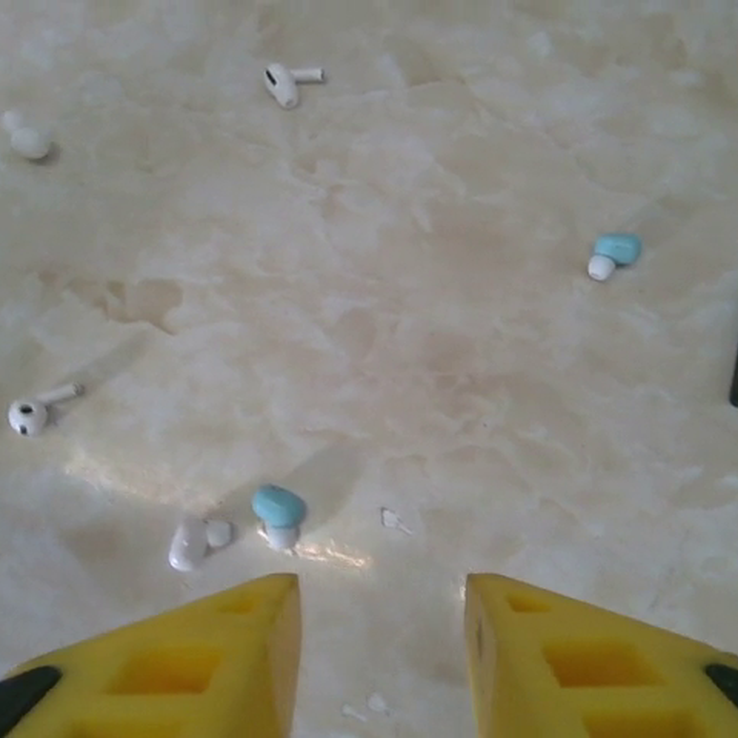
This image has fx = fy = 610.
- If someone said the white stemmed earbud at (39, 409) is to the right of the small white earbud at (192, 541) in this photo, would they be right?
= no
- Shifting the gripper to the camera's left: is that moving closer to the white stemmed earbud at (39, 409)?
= yes
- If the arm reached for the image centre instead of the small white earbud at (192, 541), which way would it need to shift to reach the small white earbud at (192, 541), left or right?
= left
